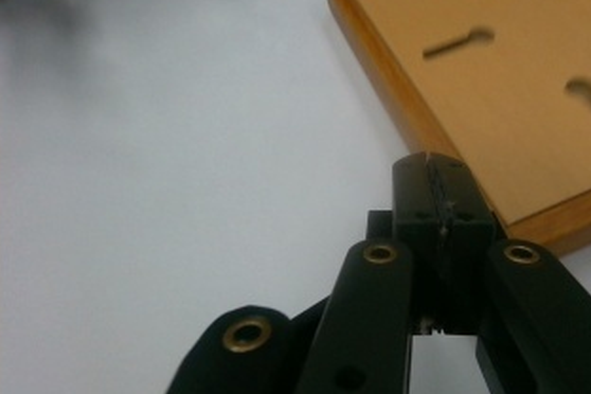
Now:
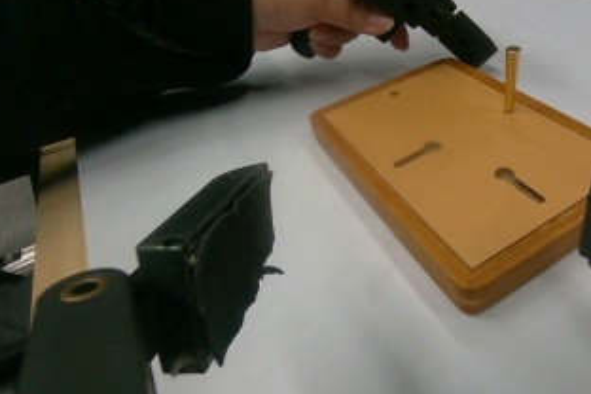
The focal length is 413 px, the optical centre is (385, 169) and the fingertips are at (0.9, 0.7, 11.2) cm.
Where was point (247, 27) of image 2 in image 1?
out of view
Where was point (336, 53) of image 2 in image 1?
out of view
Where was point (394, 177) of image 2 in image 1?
[421, 72]
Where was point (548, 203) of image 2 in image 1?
out of view
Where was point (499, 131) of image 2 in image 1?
[582, 24]
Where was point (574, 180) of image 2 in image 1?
out of view
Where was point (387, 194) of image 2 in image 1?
[406, 94]
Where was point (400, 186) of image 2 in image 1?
[426, 86]
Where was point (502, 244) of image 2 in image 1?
[560, 194]
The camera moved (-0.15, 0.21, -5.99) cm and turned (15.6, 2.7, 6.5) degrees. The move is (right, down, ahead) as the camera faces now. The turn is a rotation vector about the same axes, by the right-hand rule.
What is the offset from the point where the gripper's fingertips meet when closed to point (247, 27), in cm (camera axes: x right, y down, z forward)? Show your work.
Match in image 1: out of view, so can't triangulate
Depth by eye ~ 30.5 cm
Right of the camera ~ -10.3 cm
Down from the camera ~ -10.6 cm
Offset = (right, down, depth) - fingertips = (-10.3, -10.6, 30.5) - (0.9, 0.7, 11.2) = (-11.2, -11.3, 19.3) cm
If I closed now, would that point be between the fingertips? no
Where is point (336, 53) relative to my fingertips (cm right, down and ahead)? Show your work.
Match in image 1: out of view, so can't triangulate
Depth by eye ~ 33.9 cm
Right of the camera = (x - centre x) * depth / focal length = (336 - 385) * 33.9 / 413 = -4.0 cm
Down from the camera = (y - centre y) * depth / focal length = (53 - 169) * 33.9 / 413 = -9.5 cm
Offset = (right, down, depth) - fingertips = (-4.0, -9.5, 33.9) - (0.9, 0.7, 11.2) = (-4.9, -10.2, 22.7) cm
If I closed now, would that point be between the fingertips? no
